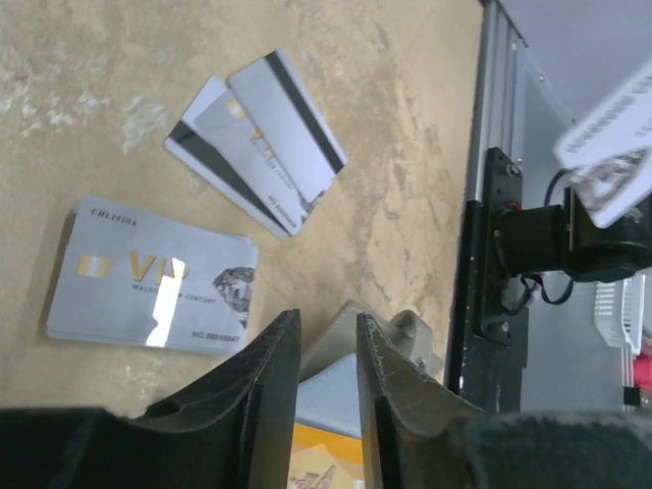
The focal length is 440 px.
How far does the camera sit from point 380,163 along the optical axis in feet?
1.10

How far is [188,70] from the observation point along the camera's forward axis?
233 millimetres

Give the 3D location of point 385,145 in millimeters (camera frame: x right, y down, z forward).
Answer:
(47, -78, 342)

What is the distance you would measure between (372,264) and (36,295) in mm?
202

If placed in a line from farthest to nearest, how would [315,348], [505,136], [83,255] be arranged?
[505,136], [315,348], [83,255]

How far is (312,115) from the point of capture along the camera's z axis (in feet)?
0.95

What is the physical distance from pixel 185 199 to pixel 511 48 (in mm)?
485

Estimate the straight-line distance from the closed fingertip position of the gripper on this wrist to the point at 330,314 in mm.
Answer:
135

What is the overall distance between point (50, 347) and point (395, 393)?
158mm

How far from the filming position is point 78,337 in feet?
0.57

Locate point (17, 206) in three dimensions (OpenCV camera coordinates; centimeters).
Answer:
(-12.0, -1.5, 17.6)

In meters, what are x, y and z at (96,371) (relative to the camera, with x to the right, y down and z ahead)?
(-0.096, 0.053, 0.188)

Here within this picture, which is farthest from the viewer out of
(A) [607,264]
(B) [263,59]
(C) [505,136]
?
(C) [505,136]

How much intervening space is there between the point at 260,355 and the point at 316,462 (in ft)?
0.58

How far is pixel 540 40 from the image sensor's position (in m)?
0.56

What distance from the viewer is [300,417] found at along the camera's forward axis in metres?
0.24

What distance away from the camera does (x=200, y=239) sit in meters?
0.21

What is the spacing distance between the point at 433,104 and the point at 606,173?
0.30 meters

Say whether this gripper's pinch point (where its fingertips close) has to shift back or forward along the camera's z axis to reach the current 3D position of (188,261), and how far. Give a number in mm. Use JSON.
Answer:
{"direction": "forward", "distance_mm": 57}

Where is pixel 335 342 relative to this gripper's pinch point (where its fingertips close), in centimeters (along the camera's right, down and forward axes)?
(0.5, 2.5, 7.6)

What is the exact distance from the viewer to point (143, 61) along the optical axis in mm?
216

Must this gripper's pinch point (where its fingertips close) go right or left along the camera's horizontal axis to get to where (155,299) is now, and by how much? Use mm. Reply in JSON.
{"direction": "left", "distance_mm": 74}

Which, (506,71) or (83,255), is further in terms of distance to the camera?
(506,71)

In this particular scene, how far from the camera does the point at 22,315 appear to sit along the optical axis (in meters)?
0.17

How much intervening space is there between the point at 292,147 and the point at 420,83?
176 millimetres

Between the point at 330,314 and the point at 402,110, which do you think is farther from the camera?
the point at 402,110

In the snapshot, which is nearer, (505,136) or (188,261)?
(188,261)
